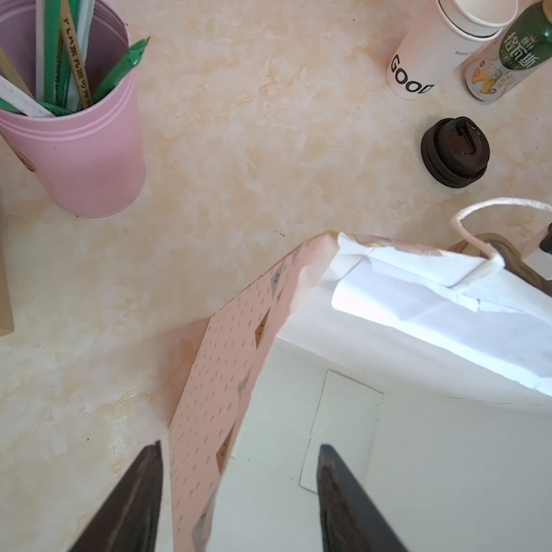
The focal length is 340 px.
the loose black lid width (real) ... 3.4 inches.
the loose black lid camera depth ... 17.3 inches.
